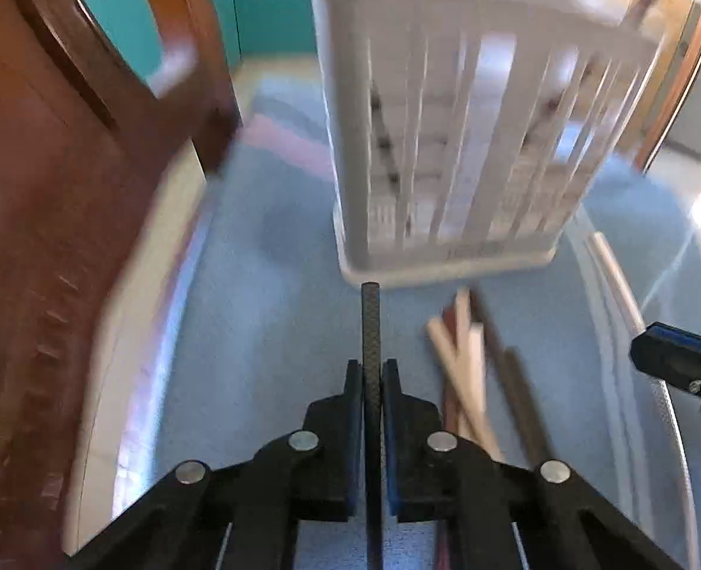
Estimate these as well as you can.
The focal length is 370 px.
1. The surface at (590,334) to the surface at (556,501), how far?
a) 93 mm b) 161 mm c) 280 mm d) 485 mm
b
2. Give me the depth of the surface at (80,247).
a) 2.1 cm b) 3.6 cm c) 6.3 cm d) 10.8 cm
d
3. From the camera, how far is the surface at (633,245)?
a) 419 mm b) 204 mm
b
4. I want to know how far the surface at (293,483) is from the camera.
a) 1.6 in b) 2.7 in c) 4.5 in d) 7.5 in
b
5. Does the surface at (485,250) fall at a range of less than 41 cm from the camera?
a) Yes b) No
a
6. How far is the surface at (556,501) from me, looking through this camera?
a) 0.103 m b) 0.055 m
b
